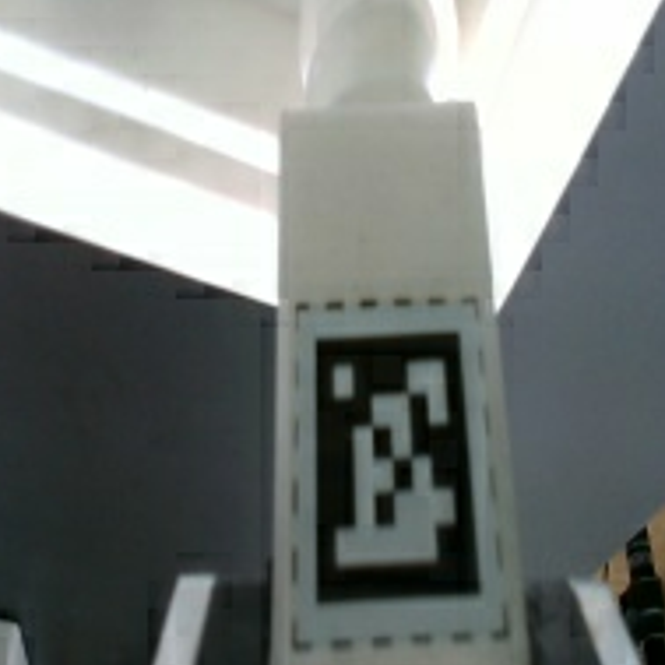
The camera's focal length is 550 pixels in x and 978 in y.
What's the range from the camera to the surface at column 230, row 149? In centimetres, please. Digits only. 14.6
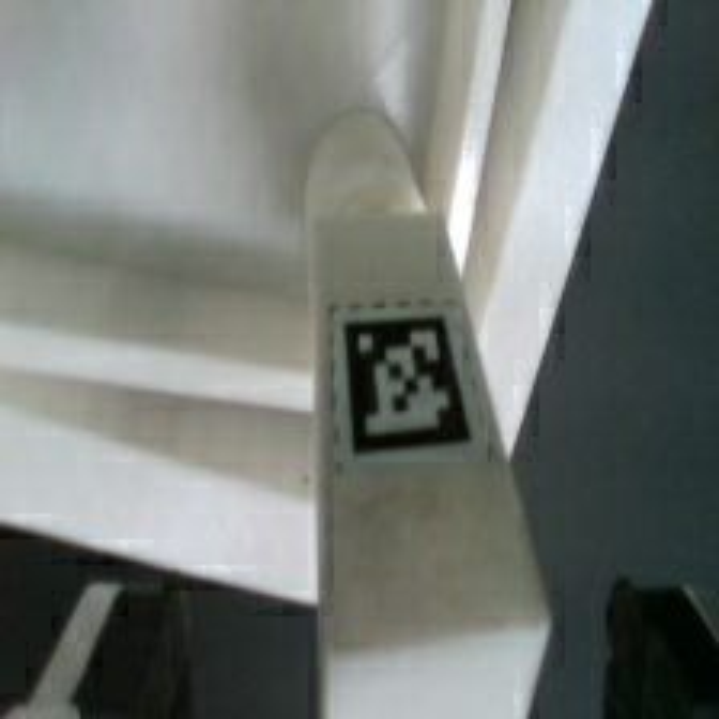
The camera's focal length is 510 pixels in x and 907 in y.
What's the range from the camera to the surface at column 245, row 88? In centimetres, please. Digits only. 14.4
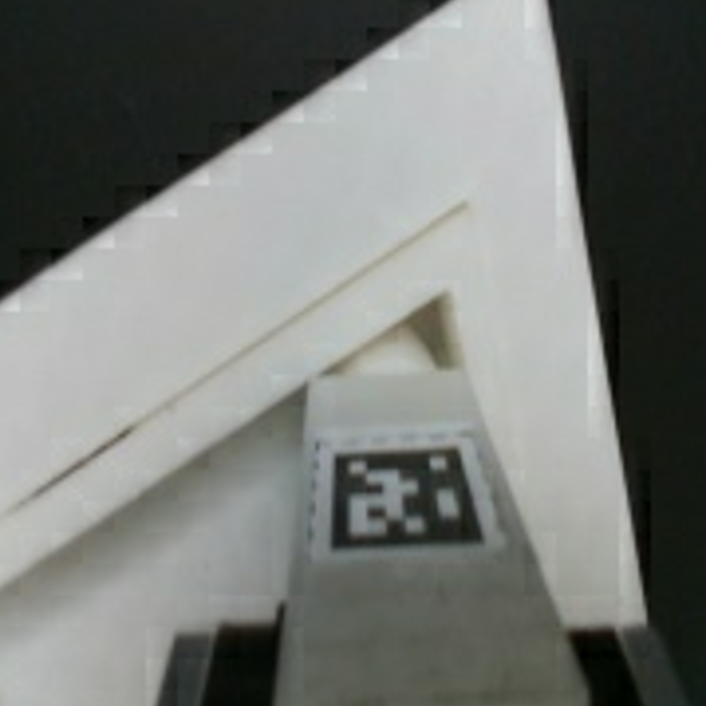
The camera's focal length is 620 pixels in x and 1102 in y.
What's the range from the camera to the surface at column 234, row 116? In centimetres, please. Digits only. 14.1
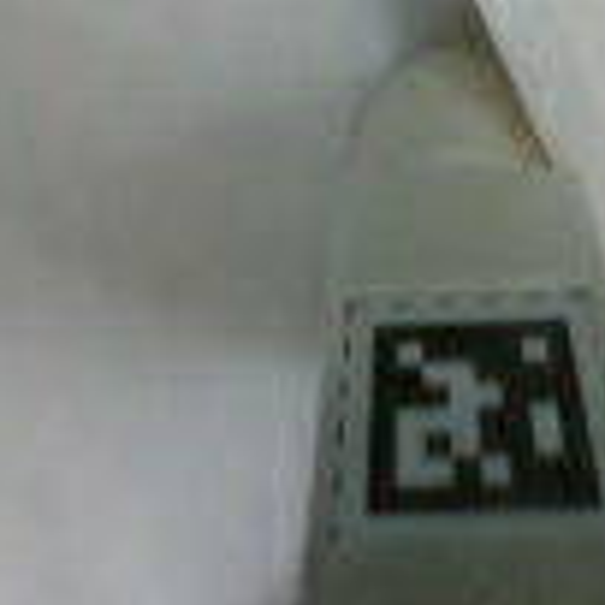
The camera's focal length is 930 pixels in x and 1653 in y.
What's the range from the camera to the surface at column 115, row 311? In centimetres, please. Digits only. 16.0
